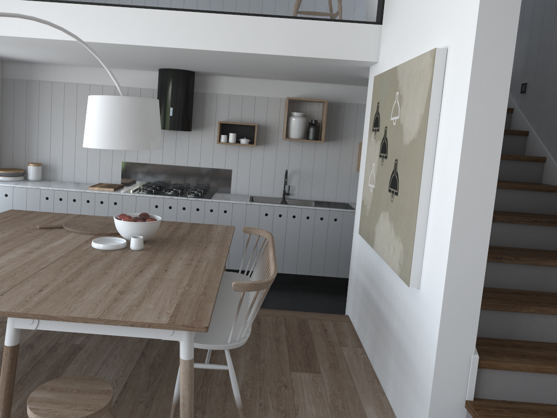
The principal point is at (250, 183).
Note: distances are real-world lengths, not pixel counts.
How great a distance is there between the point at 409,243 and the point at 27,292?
1.89 metres

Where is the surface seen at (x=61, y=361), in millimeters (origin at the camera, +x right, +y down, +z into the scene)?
(-1204, 1136, 3070)

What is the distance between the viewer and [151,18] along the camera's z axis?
380cm

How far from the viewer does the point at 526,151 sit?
3.74 m

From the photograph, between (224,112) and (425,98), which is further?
(224,112)

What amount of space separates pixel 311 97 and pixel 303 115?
0.30m

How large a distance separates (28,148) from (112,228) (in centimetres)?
302

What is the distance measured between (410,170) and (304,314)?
2.00 m

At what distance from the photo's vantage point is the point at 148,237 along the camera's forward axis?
3.17 metres

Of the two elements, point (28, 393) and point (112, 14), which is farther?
point (112, 14)

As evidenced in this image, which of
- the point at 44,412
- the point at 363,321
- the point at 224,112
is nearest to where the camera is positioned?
the point at 44,412

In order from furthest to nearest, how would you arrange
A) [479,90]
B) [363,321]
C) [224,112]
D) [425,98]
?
[224,112] → [363,321] → [425,98] → [479,90]

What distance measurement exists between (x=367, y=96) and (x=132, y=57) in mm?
2232

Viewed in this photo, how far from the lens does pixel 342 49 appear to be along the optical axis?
12.5 feet

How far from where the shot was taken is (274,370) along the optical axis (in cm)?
314

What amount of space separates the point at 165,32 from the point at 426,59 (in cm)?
215

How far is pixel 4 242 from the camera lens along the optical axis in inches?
117

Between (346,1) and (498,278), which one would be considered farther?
(346,1)

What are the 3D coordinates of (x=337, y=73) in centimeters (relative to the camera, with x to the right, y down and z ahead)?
(84, -107, 468)

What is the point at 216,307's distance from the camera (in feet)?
9.63

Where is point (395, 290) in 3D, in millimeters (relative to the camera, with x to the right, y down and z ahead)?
(879, 651, 2908)

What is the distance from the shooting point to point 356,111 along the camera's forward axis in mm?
5724

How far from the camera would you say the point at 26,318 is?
1.96m
